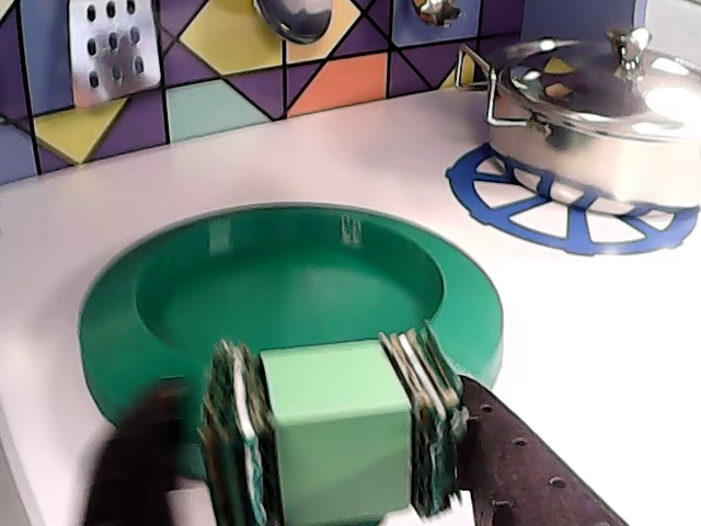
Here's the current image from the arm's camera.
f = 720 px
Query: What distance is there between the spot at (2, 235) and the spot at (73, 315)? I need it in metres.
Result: 0.063
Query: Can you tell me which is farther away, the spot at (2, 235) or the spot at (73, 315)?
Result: spot at (2, 235)
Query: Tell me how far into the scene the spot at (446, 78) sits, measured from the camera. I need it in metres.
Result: 0.440
